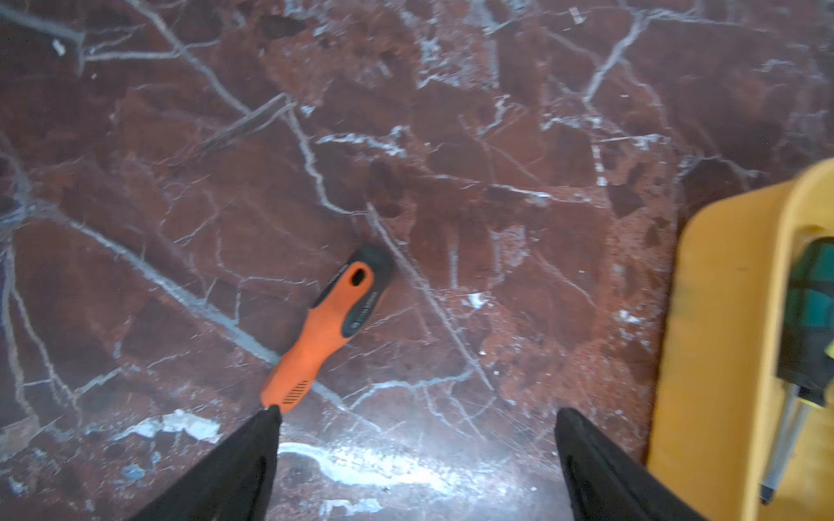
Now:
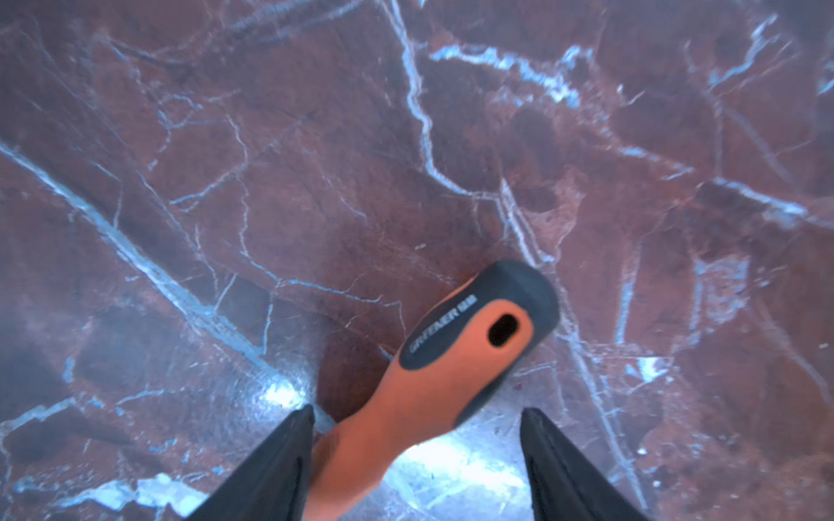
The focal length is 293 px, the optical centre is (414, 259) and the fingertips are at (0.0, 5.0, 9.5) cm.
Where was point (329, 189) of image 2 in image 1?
[267, 222]
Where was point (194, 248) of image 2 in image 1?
[190, 266]
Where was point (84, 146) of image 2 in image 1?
[122, 218]
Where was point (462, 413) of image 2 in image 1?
[343, 325]
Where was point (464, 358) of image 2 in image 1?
[339, 294]
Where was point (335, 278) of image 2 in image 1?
[276, 272]
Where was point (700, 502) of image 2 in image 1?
[527, 381]
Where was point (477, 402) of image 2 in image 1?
[350, 317]
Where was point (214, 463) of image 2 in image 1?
[211, 398]
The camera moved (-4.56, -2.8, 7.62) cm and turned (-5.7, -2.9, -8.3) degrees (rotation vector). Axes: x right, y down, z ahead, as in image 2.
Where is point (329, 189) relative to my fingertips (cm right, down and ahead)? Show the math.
In image 1: (267, 222)
Lens distortion: small
Corrected for the turn = (267, 222) rotated by (5.7, 2.9, 8.3) degrees = (291, 173)
Disparity in x = 291 − 329 = -38 px
Pixels from centre = 291 − 414 = -123 px
Depth = (focal length × move right − pixels from centre × move ahead) ÷ disparity = (293 × (-4.56) − (-123) × 7.62) ÷ (-38) = (-1336.08 − (-937.26)) ÷ (-38) = -398.82 ÷ (-38) = 10.5 cm
Right of the camera = (x − centre x) × depth ÷ focal length = (329 − 414) × 10.5 ÷ 293 = -3.0 cm
Down from the camera = (y − centre y) × depth ÷ focal length = (189 − 259) × 10.5 ÷ 293 = -2.5 cm
From the fingertips = (right, down, depth) − fingertips = (-3.0, -2.5, 10.5) − (0.0, 5.0, 9.5) = (-3.0, -7.5, 1.0) cm
Between the fingers? no
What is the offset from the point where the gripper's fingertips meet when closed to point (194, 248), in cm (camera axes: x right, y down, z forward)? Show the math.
In image 1: (190, 266)
Lens distortion: small
Corrected for the turn = (190, 266) rotated by (5.7, 2.9, 8.3) degrees = (214, 207)
Disparity in y = 207 − 248 = -41 px
Pixels from centre = 207 − 259 = -52 px
Depth = (focal length × move down − pixels from centre × move ahead) ÷ disparity = (293 × (-2.8) − (-52) × 7.62) ÷ (-41) = (-820.4 − (-396.24)) ÷ (-41) = -424.16 ÷ (-41) = 10.3 cm
Right of the camera = (x − centre x) × depth ÷ focal length = (194 − 414) × 10.3 ÷ 293 = -7.7 cm
Down from the camera = (y − centre y) × depth ÷ focal length = (248 − 259) × 10.3 ÷ 293 = -0.4 cm
From the fingertips = (right, down, depth) − fingertips = (-7.7, -0.4, 10.3) − (0.0, 5.0, 9.5) = (-7.7, -5.4, 0.8) cm
Between the fingers? no
